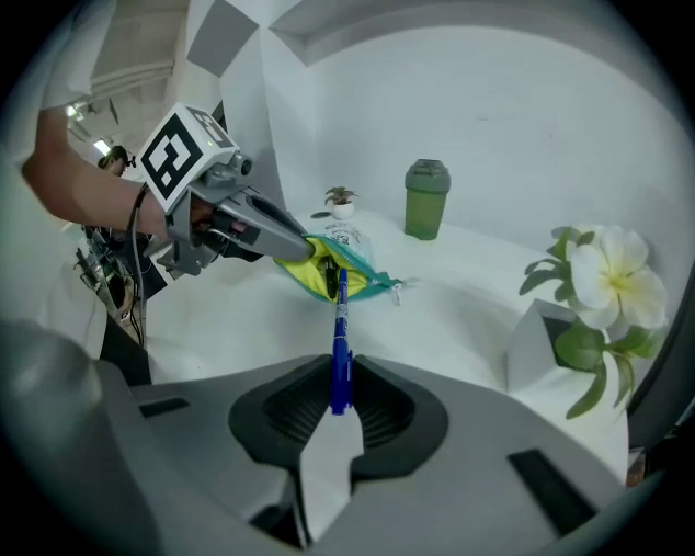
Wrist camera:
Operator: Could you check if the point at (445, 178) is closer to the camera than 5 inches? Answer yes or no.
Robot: no
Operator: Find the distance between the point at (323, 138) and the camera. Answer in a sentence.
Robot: The depth of the point at (323, 138) is 20.3 inches.
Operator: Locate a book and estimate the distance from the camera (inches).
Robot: I can't find the book in this picture.
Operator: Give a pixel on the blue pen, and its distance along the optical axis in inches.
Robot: (339, 348), 4.7 inches
